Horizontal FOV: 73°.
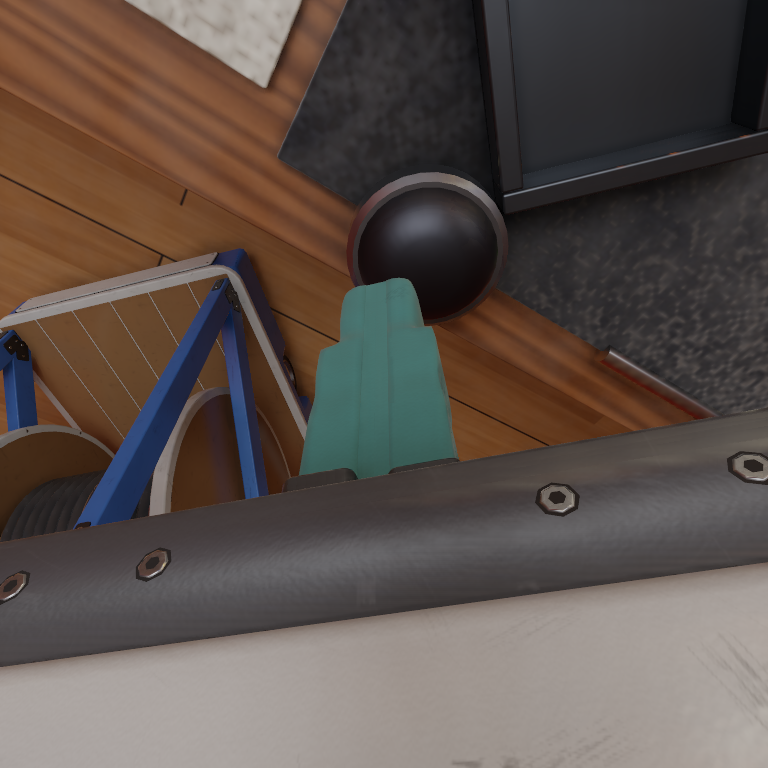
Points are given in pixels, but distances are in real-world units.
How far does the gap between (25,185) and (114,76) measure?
0.995 meters

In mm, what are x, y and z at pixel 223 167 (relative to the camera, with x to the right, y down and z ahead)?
(-101, -136, 326)

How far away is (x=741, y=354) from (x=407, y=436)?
1.371 feet

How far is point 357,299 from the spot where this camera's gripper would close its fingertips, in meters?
0.015

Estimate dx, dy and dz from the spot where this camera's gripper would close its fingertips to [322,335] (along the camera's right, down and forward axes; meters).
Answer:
(-0.153, -0.100, 1.137)

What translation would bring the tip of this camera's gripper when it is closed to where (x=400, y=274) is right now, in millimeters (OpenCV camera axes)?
(9, -43, 152)

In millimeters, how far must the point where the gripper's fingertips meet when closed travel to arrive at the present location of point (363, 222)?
170

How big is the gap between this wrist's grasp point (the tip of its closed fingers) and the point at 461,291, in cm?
17.1

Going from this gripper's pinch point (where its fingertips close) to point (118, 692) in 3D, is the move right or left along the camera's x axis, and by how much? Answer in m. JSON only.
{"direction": "left", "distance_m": 0.027}

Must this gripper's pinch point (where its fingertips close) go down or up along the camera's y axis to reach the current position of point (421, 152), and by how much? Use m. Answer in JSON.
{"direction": "up", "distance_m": 0.120}

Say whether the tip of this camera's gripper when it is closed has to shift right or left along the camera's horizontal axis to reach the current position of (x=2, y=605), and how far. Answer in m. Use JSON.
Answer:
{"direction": "left", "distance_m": 0.049}

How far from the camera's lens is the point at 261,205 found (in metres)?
0.341

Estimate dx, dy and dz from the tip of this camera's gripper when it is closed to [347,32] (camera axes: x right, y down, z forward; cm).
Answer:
(-2.0, -16.8, 12.6)

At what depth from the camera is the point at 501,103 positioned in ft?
0.886

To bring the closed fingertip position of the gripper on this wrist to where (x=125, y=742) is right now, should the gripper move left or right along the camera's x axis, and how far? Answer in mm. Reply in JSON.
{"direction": "left", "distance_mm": 24}

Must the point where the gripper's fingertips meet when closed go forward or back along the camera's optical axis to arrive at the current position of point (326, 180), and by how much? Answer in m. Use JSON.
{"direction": "forward", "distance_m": 0.172}

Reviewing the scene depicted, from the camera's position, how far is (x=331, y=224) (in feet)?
1.143

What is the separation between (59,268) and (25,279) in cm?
9.2

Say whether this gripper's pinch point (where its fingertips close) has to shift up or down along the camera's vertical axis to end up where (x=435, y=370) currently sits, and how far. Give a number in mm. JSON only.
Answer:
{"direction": "down", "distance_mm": 18}

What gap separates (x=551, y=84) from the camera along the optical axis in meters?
0.289
